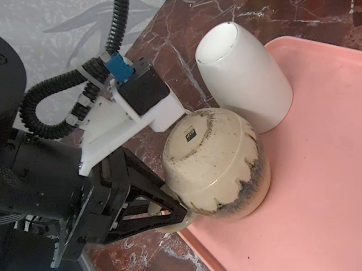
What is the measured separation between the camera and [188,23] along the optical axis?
0.594 metres

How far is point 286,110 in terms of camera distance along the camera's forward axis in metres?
0.338

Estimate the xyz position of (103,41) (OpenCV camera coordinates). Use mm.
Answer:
(-159, -192, 755)

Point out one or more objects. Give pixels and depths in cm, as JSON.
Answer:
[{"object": "beige mug", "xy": [214, 161], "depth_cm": 27.0}, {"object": "pink tray", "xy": [326, 260], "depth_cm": 23.6}, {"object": "white mug", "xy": [242, 83], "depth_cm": 30.7}]

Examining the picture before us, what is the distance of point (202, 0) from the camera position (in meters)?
0.603

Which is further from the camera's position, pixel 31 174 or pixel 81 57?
pixel 81 57

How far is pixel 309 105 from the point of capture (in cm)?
32.5

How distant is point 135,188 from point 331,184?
0.590 feet

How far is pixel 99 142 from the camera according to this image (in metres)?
0.252

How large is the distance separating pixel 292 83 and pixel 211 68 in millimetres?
120

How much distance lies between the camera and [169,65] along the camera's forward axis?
56.2 centimetres

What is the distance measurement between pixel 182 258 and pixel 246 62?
0.698 ft

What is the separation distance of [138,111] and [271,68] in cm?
15.4

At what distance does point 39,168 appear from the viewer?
24.8cm

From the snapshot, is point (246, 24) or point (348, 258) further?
point (246, 24)

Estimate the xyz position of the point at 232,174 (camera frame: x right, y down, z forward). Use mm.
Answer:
(48, 32, 267)

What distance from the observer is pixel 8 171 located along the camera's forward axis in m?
0.234

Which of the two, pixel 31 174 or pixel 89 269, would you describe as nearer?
pixel 31 174
